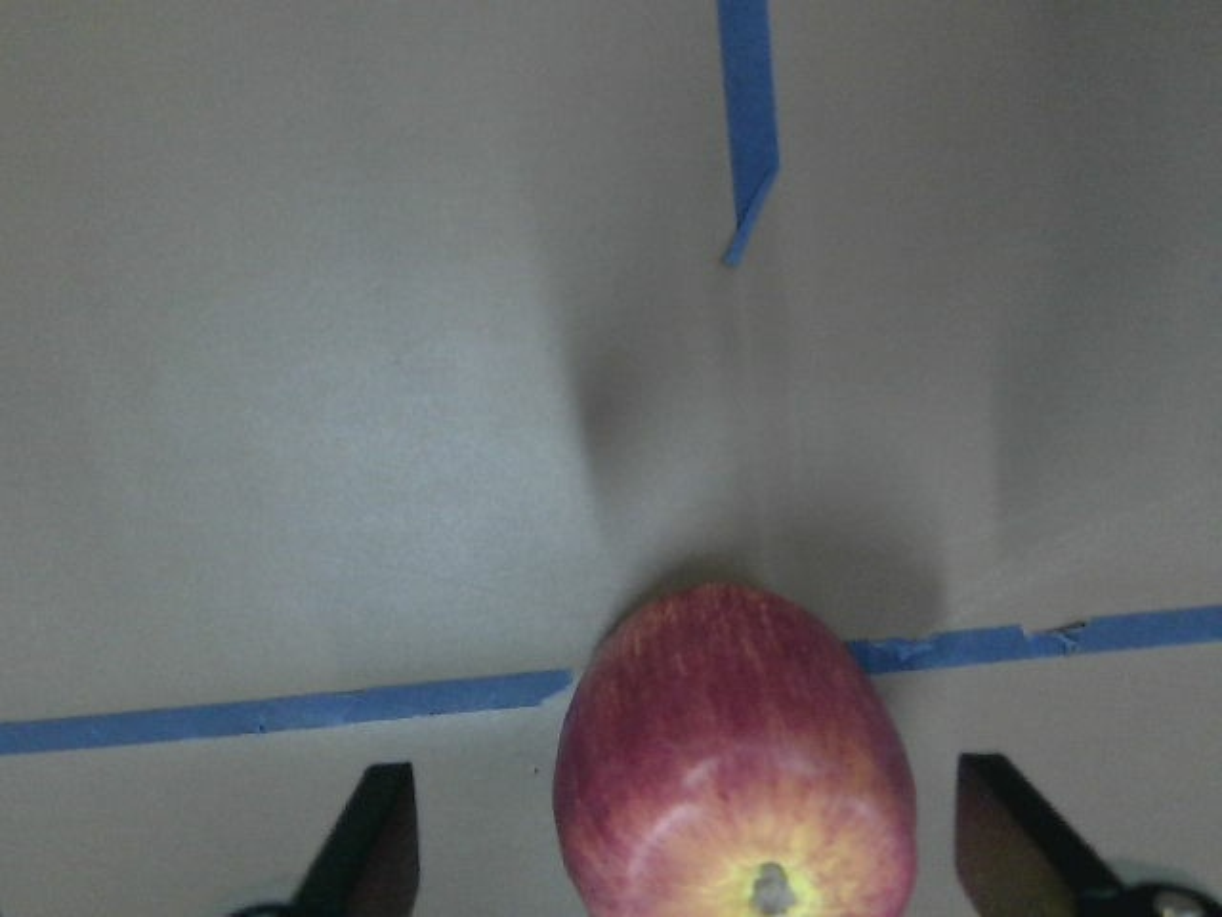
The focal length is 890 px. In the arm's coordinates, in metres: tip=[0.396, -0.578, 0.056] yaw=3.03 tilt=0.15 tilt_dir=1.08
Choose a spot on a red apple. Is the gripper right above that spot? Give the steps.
Red apple: at (736, 778)
Where the gripper would land: (679, 747)
Gap right in the image: about 0.010 m
Gap up in the image: about -0.004 m
Image right, in the arm's axes = (cos(yaw), sin(yaw)) = (cos(3.03), sin(3.03)) = (-0.994, 0.111)
Image up, in the arm's axes = (-sin(yaw), cos(yaw)) = (-0.111, -0.994)
Move = gap right * image right + gap up * image up = 0.010 * (-0.994, 0.111) + (-0.004) * (-0.111, -0.994) = (-0.009, 0.005) m
New position = tip + move = (0.396, -0.578) + (-0.009, 0.005) = (0.387, -0.573) m
Distance to move = sqrt((-0.009)^2 + 0.005^2) = 0.010 m
Lined up (within 0.02 m)? 0.010 < 0.02, so yes
